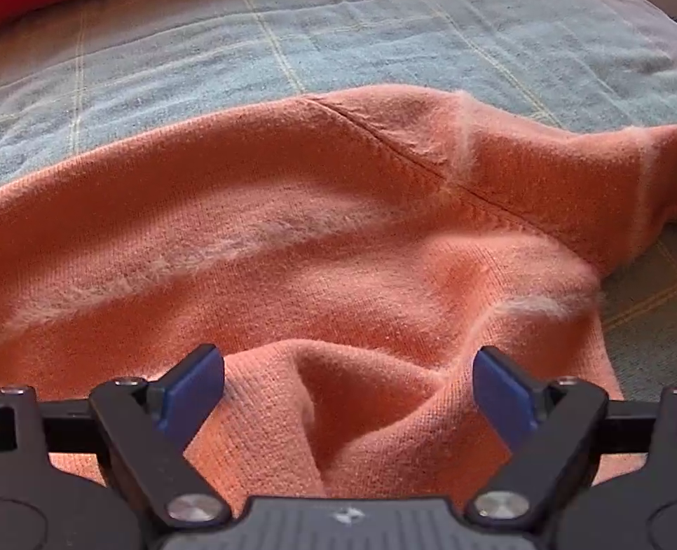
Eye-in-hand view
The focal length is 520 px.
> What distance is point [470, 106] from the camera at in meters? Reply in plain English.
From the lens, point [470, 106] is about 0.264m away.
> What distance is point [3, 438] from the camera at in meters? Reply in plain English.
From the lens, point [3, 438] is about 0.079m away.
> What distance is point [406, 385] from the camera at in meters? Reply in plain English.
From the lens, point [406, 385] is about 0.190m away.
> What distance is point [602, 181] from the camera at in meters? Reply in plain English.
From the lens, point [602, 181] is about 0.228m away.
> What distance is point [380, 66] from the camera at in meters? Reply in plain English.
From the lens, point [380, 66] is about 0.353m away.
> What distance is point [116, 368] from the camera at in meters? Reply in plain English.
From the lens, point [116, 368] is about 0.207m away.
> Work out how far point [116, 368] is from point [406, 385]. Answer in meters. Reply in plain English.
Taking depth into account, point [116, 368] and point [406, 385] are 0.121m apart.
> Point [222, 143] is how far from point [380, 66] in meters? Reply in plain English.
Between point [380, 66] and point [222, 143], the distance is 0.164m.
